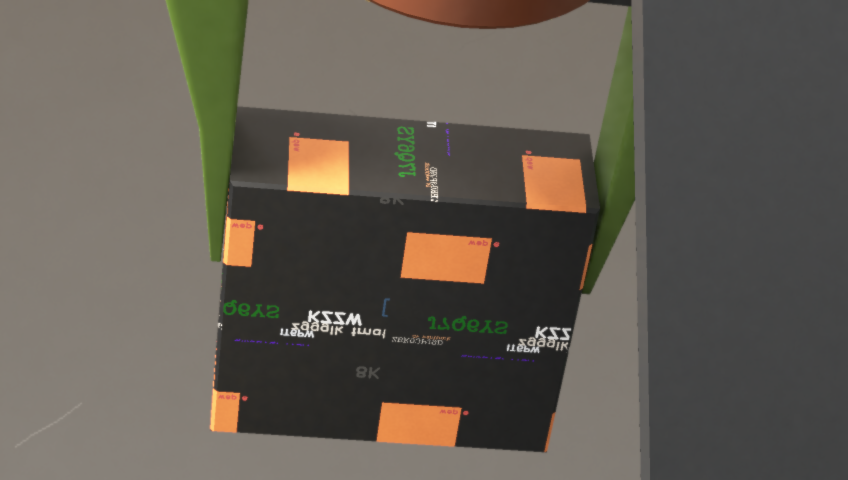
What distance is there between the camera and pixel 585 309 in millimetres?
810

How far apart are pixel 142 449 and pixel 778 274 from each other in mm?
470

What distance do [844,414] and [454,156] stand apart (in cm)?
14.4

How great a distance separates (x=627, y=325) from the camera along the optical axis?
80.2cm

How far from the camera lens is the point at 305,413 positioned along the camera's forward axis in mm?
505

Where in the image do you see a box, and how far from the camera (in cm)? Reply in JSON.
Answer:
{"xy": [400, 279], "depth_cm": 47.9}

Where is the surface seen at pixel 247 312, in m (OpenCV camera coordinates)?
(-0.039, 0.016, 0.484)

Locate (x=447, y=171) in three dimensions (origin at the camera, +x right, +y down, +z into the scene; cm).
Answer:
(0.5, -1.5, 47.3)

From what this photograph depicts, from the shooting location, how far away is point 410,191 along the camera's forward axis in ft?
1.53

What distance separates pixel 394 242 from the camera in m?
0.47

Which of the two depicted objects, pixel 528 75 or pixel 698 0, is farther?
pixel 528 75

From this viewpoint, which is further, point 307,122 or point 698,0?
point 307,122

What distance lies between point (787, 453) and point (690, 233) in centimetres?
5.4

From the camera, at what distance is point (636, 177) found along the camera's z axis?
0.33 metres

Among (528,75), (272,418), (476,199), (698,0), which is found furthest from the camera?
(528,75)

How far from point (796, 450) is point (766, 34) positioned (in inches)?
3.37

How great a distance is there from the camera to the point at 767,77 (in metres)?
0.31

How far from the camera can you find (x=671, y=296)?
33.4 cm
